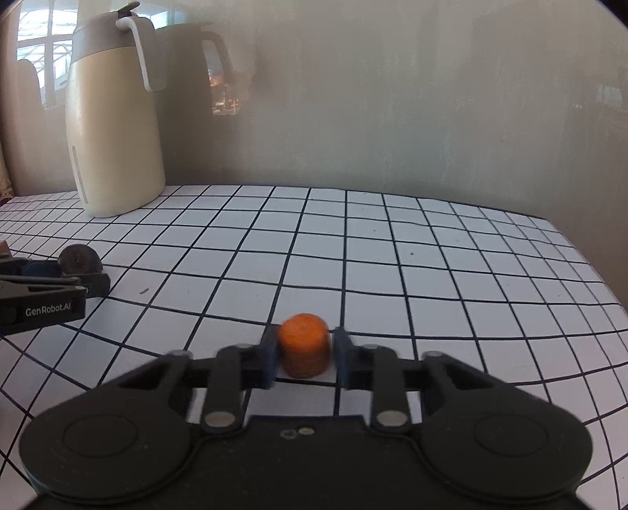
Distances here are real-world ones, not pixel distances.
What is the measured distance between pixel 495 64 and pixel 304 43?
0.262 m

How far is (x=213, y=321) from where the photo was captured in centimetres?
18.8

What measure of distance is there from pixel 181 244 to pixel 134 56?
248 mm

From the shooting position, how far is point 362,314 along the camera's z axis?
0.645ft

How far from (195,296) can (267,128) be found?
0.270 metres

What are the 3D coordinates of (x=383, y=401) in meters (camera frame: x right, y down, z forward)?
(0.018, 0.032, 0.064)

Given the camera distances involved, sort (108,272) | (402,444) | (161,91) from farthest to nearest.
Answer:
1. (161,91)
2. (108,272)
3. (402,444)

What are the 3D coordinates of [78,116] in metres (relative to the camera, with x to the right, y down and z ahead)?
(-0.277, -0.182, 0.238)

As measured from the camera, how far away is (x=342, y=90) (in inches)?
13.01

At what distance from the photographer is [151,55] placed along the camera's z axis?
22.3 centimetres

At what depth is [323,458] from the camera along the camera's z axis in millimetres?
47

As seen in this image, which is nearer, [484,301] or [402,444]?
[402,444]

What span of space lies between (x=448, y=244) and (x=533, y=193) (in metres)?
0.250

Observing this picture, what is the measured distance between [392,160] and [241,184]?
0.728ft

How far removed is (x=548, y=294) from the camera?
0.208 meters

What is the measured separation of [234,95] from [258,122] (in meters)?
0.054

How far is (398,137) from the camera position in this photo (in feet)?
1.163

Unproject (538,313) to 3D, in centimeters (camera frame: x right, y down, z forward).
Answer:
(19.7, 3.9, 19.0)

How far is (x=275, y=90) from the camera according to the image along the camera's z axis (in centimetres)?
34.0

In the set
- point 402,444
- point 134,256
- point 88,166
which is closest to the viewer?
point 402,444

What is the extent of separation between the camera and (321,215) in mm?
315

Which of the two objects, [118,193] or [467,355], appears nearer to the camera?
[467,355]

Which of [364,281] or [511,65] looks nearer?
[364,281]
